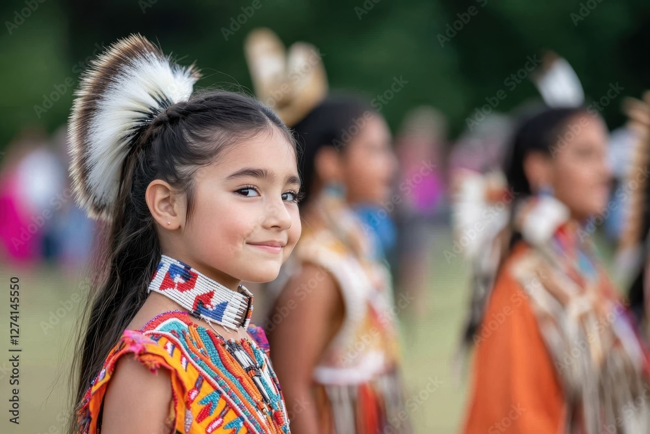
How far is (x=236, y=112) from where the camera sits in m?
2.87

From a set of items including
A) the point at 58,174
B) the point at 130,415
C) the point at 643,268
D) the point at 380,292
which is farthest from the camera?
the point at 58,174

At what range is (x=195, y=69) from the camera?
3428 mm

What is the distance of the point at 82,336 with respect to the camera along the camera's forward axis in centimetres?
325

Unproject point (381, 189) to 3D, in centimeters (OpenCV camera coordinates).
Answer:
(23, -12, 627)

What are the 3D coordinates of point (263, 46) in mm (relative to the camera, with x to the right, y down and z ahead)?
(-274, -760, 6773)

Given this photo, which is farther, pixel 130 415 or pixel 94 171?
pixel 94 171

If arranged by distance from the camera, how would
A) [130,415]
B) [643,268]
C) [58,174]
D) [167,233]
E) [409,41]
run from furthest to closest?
[409,41] > [58,174] > [643,268] > [167,233] > [130,415]

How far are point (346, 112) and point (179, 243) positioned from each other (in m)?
3.40

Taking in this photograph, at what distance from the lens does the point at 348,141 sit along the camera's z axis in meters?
6.04

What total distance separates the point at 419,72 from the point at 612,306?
5554mm

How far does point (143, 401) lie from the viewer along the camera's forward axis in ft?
7.60

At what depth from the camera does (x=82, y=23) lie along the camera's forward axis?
406 inches

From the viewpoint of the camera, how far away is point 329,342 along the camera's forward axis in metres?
5.51

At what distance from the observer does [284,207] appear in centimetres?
270

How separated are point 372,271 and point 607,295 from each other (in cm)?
129

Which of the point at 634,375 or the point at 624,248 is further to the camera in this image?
the point at 624,248

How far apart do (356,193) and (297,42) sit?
463cm

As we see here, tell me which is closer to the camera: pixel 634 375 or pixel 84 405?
pixel 84 405

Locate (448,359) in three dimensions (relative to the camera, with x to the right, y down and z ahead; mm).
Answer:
(872, 1002, 10687)

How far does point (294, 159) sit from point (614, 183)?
5845mm

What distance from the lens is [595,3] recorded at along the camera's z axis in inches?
441
